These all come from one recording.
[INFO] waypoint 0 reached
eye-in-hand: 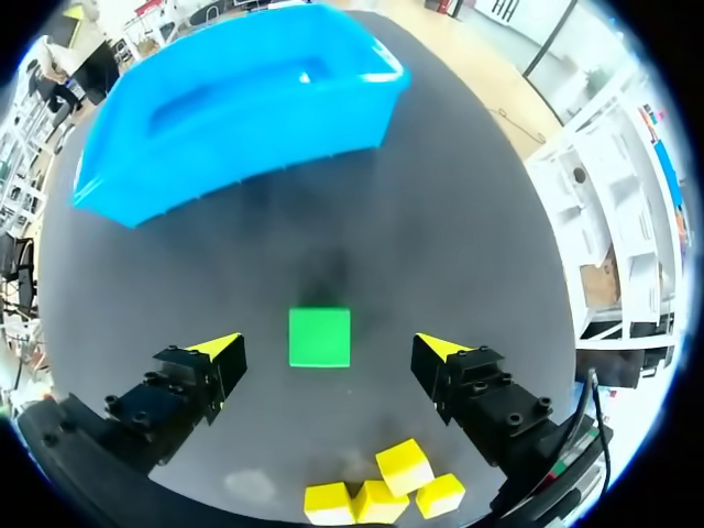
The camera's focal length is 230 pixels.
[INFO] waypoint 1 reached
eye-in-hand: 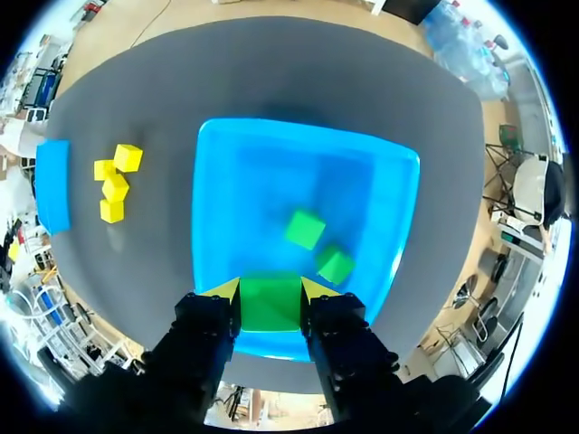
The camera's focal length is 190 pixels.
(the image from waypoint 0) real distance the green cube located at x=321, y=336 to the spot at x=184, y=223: 12 cm.
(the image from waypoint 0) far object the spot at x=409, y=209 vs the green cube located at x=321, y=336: The spot at x=409, y=209.
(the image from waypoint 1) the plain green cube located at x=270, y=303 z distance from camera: 10 cm.
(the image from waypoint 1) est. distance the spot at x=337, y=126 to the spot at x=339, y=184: 6 cm.
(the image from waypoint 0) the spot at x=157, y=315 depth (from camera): 13 cm.
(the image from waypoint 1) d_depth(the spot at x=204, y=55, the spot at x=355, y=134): 6 cm.
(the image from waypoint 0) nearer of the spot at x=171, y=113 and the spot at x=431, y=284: The spot at x=431, y=284.
